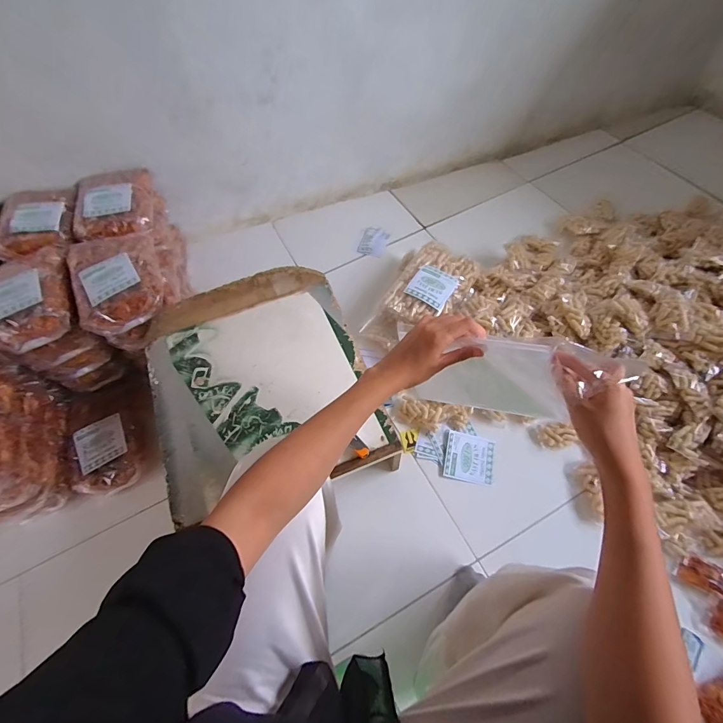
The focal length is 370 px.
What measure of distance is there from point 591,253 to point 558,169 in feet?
1.60

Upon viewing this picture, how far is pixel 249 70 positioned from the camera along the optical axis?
2.803 ft

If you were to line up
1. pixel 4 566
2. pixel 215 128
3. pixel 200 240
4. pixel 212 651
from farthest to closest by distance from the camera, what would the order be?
1. pixel 200 240
2. pixel 215 128
3. pixel 4 566
4. pixel 212 651

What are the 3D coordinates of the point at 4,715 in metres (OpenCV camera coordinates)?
(-0.162, 0.161, 0.167)

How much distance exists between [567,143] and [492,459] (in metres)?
1.14

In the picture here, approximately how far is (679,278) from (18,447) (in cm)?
135.9

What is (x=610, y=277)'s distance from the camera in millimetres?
867

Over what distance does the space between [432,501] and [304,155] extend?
38.09 inches

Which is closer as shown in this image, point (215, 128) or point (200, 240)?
point (215, 128)

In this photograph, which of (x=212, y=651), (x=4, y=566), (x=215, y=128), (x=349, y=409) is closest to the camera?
(x=212, y=651)

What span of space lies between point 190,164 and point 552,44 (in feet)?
3.46

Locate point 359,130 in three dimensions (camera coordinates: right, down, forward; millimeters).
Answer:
(-6, -662, 1056)

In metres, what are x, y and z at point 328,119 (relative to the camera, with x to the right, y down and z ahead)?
(-0.089, -0.660, 1.002)

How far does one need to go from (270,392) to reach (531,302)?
625 millimetres

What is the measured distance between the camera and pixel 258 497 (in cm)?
32.1

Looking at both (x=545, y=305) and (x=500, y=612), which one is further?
(x=545, y=305)

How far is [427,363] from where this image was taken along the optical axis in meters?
0.42

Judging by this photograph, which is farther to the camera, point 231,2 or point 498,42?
point 498,42

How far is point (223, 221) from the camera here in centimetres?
112.8

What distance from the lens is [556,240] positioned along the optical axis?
1.02 metres

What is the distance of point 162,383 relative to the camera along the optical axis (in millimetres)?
699

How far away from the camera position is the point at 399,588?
2.189ft

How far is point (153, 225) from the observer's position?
86.1 centimetres
